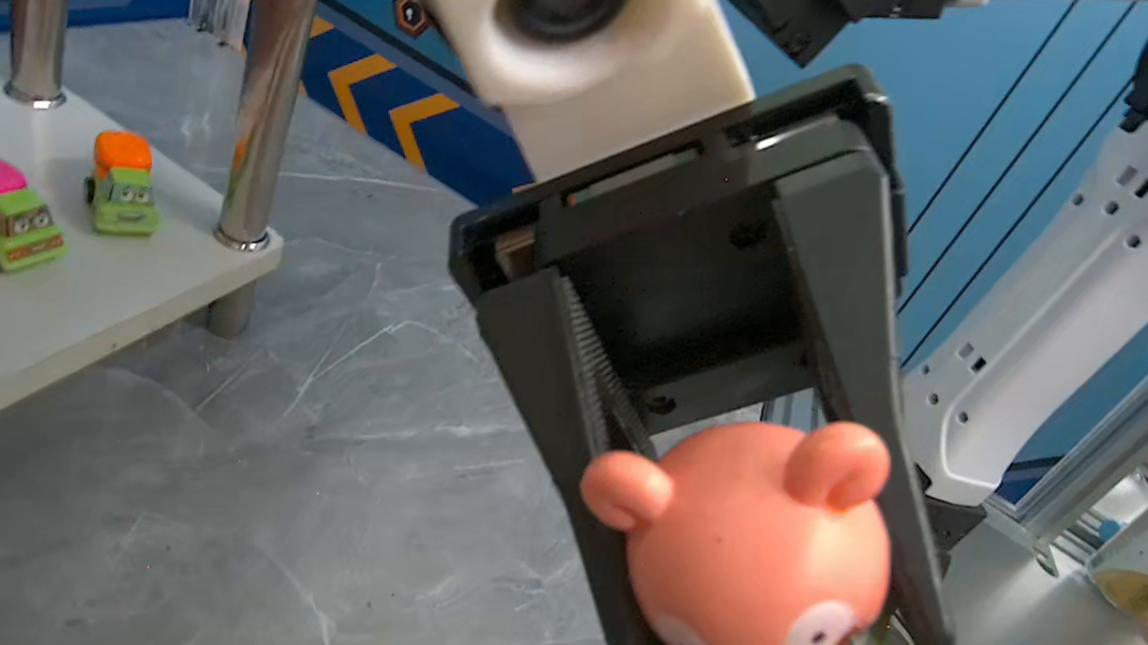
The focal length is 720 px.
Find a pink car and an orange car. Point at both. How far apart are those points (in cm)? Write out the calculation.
Pink car: at (2, 215), depth ≈ 32.5 cm
Orange car: at (121, 190), depth ≈ 37.6 cm
Offset in the image plane ≈ 2.8 cm
Depth offset = 37.6 - 32.5 = 5.1 cm
Distance = √(offset in the image plane² + depth offset²) = √(2.8² + 5.1²) = 5.8 cm
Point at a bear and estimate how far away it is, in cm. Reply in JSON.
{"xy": [746, 564], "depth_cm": 10.2}
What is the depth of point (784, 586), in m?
0.100
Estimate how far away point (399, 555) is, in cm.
39.5
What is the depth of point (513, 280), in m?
0.166
